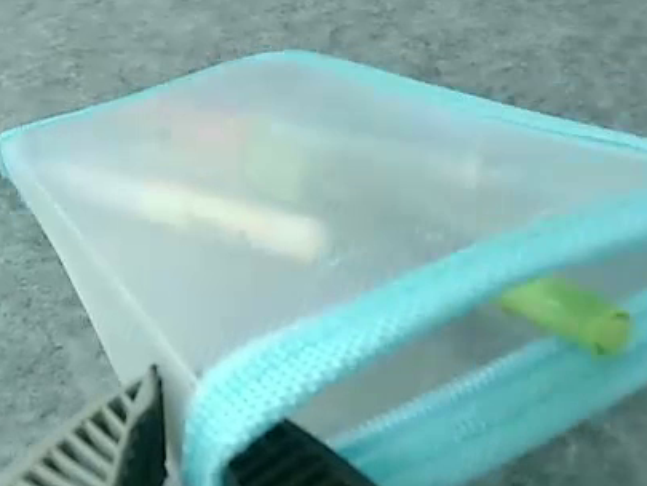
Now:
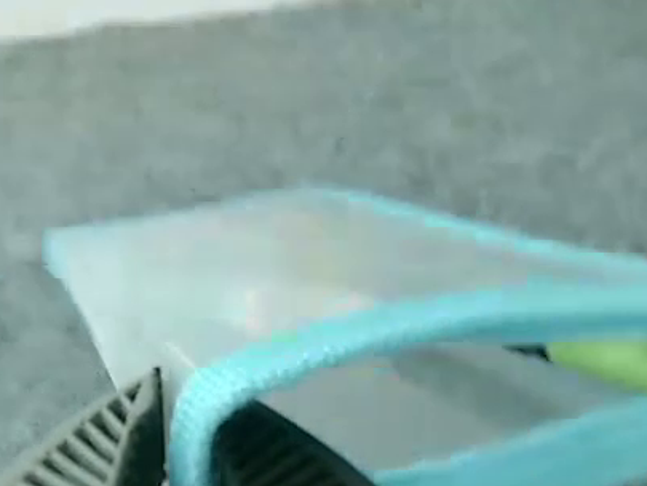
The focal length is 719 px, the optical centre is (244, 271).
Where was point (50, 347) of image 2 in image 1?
[15, 264]
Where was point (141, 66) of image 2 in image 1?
out of view
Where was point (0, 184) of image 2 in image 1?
out of view
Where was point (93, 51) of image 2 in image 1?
out of view
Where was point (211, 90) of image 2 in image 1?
out of view
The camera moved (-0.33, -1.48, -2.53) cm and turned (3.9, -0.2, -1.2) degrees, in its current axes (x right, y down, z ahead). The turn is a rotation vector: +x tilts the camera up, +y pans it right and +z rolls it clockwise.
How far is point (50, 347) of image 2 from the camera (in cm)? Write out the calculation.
Same point in image 1: (15, 264)
Lens distortion: small
Without the rotation = (15, 264) rotated by (-3.9, 0.2, 1.2) degrees = (17, 308)
Disparity in y = 308 - 347 = -39 px
Pixels from centre = 308 - 271 = 37 px
Depth = (focal length * move down - pixels from centre * move ahead) / disparity = (719 * (-1.48) - 37 * (-2.53)) / (-39) = (-1064.12 - (-93.61)) / (-39) = -970.51 / (-39) = 24.9 cm
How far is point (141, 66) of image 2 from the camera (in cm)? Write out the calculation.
Same point in image 1: out of view, so can't triangulate
Depth by eye: about 34.6 cm
